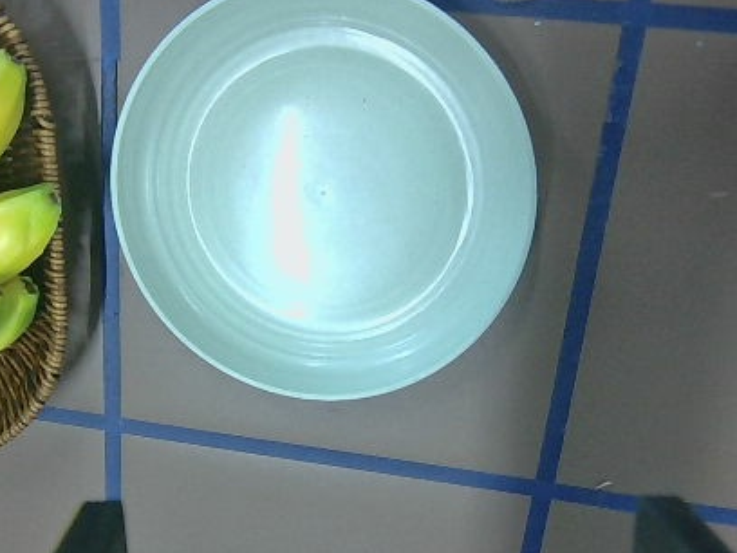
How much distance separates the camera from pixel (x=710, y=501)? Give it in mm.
435 millimetres
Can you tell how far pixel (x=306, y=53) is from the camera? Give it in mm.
383 millimetres
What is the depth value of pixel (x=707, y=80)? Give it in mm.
378 millimetres
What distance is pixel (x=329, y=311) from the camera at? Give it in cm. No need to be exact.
42 centimetres
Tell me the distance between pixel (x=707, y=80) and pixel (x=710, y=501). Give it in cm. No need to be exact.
21 centimetres
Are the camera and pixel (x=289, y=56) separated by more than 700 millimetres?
no
